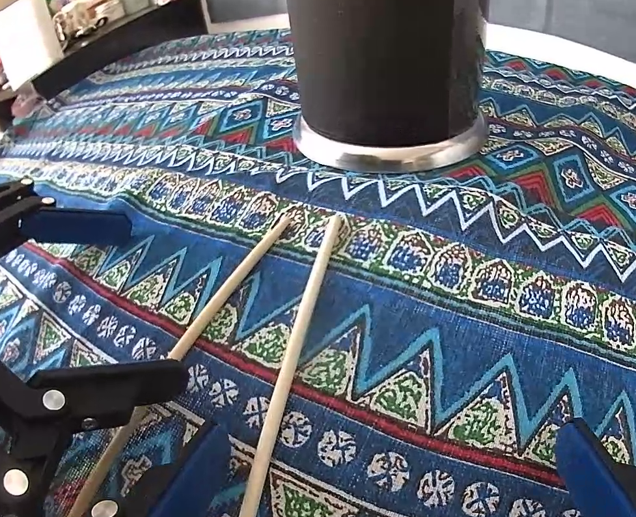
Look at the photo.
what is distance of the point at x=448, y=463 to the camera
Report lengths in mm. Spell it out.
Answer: One hundred millimetres.
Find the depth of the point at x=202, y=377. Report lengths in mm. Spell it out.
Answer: One hundred thirty-five millimetres.
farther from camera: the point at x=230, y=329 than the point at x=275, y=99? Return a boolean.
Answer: False
